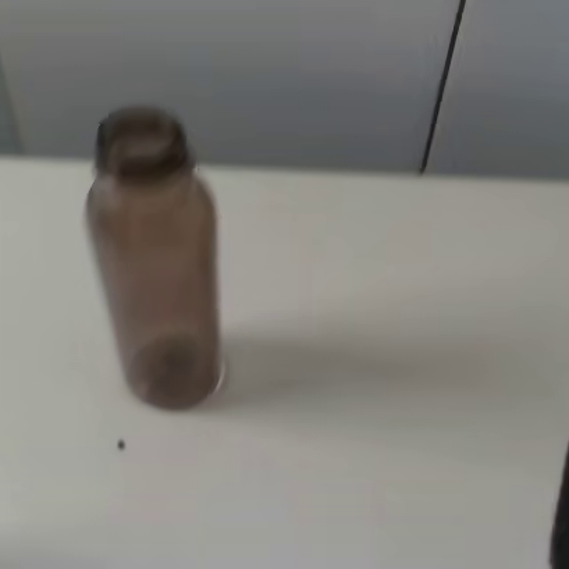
> What lateral offset do the fingertips have to make up to be aligned with the bottle @ column 156, row 260? Tell me briefly.
For the bottle @ column 156, row 260: 1.5 cm to the left.
> How far in front of the end effector tip, along its axis, is the bottle @ column 156, row 260? Tell me briefly.
Roughly 27.0 cm.
